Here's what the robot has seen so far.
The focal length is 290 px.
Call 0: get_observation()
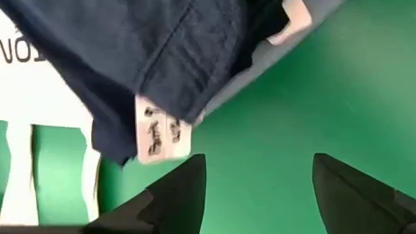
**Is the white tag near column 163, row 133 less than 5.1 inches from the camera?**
no

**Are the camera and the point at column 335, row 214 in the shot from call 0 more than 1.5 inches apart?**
yes

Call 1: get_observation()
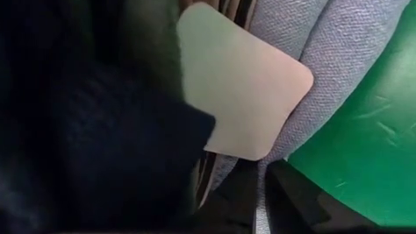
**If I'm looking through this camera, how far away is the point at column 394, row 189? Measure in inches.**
3.9 inches

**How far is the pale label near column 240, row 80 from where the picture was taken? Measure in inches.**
3.4 inches

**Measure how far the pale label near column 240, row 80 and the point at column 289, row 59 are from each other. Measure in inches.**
0.7 inches

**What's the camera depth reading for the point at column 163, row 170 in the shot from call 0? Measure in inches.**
11.7 inches

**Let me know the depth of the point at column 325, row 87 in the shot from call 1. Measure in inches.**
3.5 inches

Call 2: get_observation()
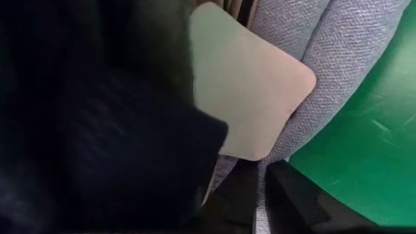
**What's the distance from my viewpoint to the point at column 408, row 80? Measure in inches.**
3.8 inches

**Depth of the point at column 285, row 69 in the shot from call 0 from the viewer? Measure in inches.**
9.1 inches

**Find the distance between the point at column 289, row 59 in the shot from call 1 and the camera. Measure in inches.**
3.4 inches

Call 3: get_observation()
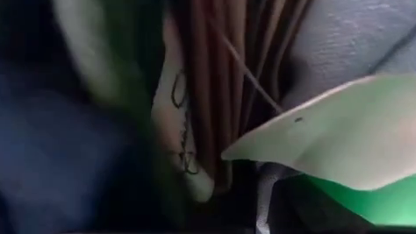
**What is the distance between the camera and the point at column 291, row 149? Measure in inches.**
3.7 inches

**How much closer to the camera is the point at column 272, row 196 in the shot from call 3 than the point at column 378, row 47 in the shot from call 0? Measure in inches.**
4.3 inches

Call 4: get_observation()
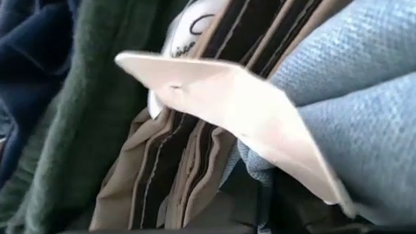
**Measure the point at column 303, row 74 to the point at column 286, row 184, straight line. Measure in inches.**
1.2 inches

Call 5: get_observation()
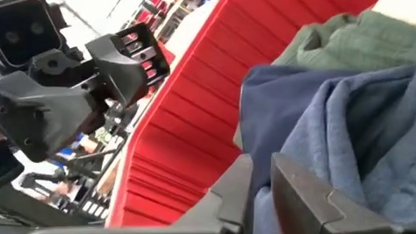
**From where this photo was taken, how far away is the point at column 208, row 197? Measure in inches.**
2.7 inches

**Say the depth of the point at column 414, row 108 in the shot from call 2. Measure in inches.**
3.7 inches

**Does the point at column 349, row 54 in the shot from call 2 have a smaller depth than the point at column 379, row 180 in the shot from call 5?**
yes

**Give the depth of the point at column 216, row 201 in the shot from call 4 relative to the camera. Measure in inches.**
2.6 inches

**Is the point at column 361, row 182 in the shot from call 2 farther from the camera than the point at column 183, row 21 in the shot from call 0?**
no

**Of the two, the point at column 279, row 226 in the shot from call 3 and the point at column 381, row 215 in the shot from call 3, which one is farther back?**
the point at column 381, row 215 in the shot from call 3

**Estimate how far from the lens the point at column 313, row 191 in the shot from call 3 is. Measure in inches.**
2.7 inches

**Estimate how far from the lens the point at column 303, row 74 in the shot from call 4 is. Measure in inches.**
2.7 inches

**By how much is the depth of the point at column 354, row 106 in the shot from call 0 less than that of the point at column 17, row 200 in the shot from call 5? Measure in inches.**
12.7 inches

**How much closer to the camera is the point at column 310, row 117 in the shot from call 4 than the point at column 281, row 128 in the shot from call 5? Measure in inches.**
6.8 inches

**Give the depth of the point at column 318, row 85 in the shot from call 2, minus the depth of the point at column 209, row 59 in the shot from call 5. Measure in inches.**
-13.5 inches

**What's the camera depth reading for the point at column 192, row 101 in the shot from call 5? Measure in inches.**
17.6 inches

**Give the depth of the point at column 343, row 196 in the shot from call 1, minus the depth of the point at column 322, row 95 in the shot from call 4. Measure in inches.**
1.6 inches

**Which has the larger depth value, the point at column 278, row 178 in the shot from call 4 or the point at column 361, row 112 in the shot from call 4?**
the point at column 278, row 178 in the shot from call 4

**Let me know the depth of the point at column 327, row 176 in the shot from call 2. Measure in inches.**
4.5 inches

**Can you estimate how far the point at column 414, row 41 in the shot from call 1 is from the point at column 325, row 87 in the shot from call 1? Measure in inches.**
1.5 inches

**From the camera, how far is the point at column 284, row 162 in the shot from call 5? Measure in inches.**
3.6 inches

